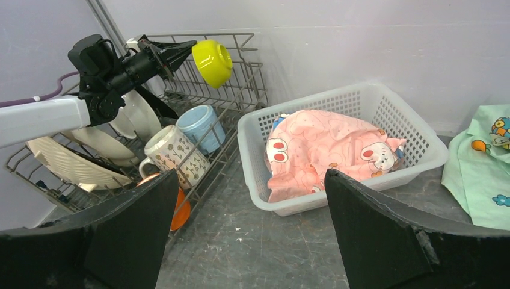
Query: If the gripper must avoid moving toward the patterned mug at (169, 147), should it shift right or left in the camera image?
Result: Right.
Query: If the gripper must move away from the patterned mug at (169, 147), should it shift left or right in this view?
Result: Right.
